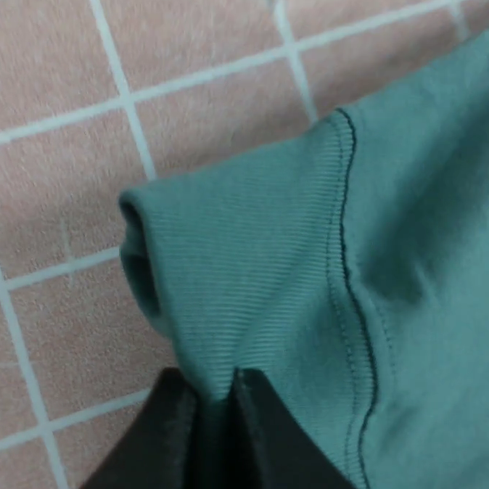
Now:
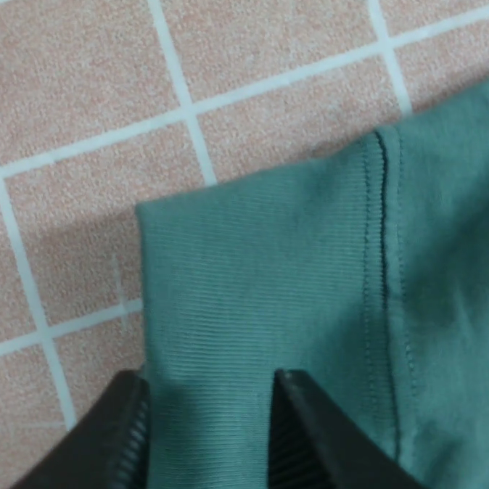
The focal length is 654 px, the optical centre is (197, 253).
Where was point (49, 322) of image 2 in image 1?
[5, 277]
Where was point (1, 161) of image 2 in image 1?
out of view
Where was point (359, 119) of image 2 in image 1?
[270, 109]
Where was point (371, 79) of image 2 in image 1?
[279, 76]
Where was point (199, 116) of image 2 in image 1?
[136, 104]
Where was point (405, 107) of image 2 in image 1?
[307, 100]
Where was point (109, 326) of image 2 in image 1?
[57, 281]
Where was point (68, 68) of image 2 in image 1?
[23, 61]
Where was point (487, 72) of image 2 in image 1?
[373, 72]
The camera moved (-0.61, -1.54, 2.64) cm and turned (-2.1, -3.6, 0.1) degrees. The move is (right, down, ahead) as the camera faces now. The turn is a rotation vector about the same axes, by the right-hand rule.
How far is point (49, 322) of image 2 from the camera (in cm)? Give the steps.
Match in image 1: (5, 277)
Lens distortion: small
Without the rotation = (5, 277) rotated by (2.1, 3.6, -0.1) degrees = (49, 253)
Disparity in y = 253 − 322 = -69 px
Pixels from centre = 253 − 253 = 0 px
Depth = (focal length × move down − pixels from centre × move ahead) ÷ disparity = (654 × (-1.54) − 0 × 2.64) ÷ (-69) = (-1007.16 − 0) ÷ (-69) = -1007.16 ÷ (-69) = 14.6 cm
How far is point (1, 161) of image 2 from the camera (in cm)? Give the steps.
Match in image 1: out of view, so can't triangulate
Estimated depth ≈ 14.9 cm
